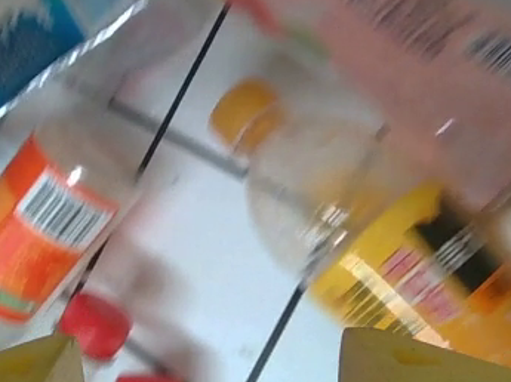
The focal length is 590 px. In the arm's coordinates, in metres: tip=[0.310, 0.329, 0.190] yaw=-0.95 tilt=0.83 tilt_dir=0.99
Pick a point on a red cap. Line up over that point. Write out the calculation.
Red cap: pixel (95, 322)
Spot straight below the gripper: (360, 336)
Gap right in the image ≈ -0.104 m
Gap up in the image ≈ 0.008 m
Image right, in the arm's axes = (cos(yaw), sin(yaw)) = (cos(-0.95), sin(-0.95)) = (0.582, -0.813)
Image up, in the arm's axes = (-sin(yaw), cos(yaw)) = (0.813, 0.582)
Move = gap right * image right + gap up * image up = -0.104 * (0.582, -0.813) + 0.008 * (0.813, 0.582) = (-0.054, 0.089) m
Goal = tip + move = (0.310, 0.329) + (-0.054, 0.089) = (0.256, 0.418) m
Length of the move = sqrt((-0.054)^2 + 0.089^2) = 0.104 m
Already lined up (within 0.02 m)? 0.104 >= 0.02, so no
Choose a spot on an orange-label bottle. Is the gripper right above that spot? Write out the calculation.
Orange-label bottle: pixel (39, 221)
Spot straight below the gripper: (360, 336)
Gap right in the image ≈ -0.122 m
Gap up in the image ≈ 0.050 m
Image right, in the arm's axes = (cos(yaw), sin(yaw)) = (cos(-0.95), sin(-0.95)) = (0.582, -0.813)
Image up, in the arm's axes = (-sin(yaw), cos(yaw)) = (0.813, 0.582)
Move = gap right * image right + gap up * image up = -0.122 * (0.582, -0.813) + 0.050 * (0.813, 0.582) = (-0.030, 0.128) m
Goal = tip + move = (0.310, 0.329) + (-0.030, 0.128) = (0.280, 0.457) m
Length of the move = sqrt((-0.030)^2 + 0.128^2) = 0.131 m
Lined up (within 0.02 m)? 0.131 >= 0.02, so no
